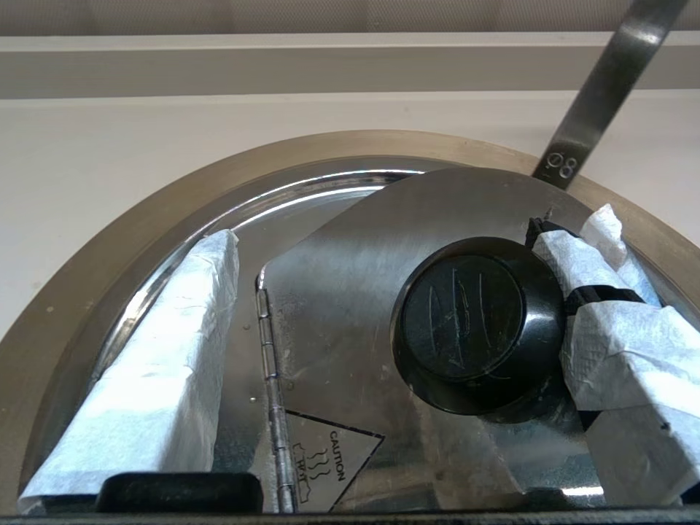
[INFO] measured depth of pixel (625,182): 22.6 cm
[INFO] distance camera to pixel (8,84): 25.4 cm
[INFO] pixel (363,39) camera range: 25.3 cm
